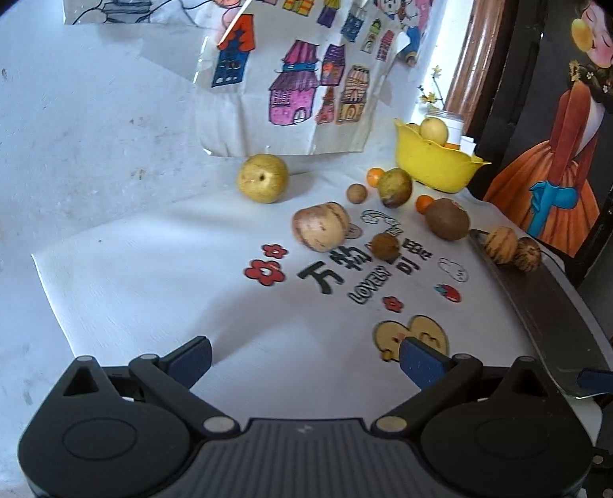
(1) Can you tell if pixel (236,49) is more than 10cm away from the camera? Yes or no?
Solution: yes
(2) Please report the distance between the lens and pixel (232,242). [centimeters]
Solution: Estimated at 24.5cm.
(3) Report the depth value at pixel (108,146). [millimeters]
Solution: The camera is 194mm from pixel (108,146).
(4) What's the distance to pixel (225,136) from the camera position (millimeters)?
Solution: 268mm from the camera.
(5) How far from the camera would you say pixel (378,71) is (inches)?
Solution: 17.0in from the camera.
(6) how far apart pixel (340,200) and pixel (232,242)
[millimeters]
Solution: Around 179mm.
